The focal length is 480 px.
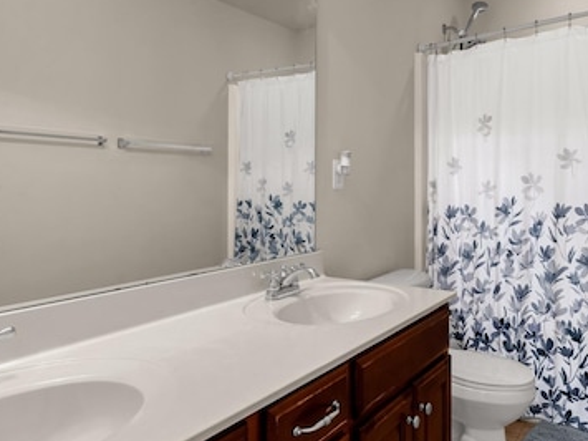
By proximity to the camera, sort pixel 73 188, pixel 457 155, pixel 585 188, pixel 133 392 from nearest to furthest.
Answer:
pixel 133 392 < pixel 73 188 < pixel 585 188 < pixel 457 155

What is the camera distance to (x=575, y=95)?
6.69 feet

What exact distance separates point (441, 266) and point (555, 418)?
33.7 inches

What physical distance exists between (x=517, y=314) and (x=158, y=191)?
1.81 m

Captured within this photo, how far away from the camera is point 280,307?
1529 mm

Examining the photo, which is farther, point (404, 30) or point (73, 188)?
point (404, 30)

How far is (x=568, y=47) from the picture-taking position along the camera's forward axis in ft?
6.68

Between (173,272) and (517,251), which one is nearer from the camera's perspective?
(173,272)

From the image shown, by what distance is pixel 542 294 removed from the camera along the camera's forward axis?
7.24 ft

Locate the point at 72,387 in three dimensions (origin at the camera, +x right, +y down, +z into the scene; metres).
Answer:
(-0.41, 0.30, 0.97)

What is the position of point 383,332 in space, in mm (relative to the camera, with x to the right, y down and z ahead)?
(232, 280, 1240)

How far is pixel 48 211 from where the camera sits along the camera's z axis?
1.15m

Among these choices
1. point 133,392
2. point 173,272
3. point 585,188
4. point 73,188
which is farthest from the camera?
point 585,188

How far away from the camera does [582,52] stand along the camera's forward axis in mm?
2002

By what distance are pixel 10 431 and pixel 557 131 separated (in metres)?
2.22

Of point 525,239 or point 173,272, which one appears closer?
point 173,272

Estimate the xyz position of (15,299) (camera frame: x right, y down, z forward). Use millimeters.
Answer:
(-594, 162, 1104)

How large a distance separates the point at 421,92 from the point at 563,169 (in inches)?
33.7

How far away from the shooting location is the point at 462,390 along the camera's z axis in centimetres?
193

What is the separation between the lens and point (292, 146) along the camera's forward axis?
1.80 m

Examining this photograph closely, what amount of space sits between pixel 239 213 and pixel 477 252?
136 cm

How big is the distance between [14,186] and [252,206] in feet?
2.42

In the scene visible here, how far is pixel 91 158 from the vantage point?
1.21 meters
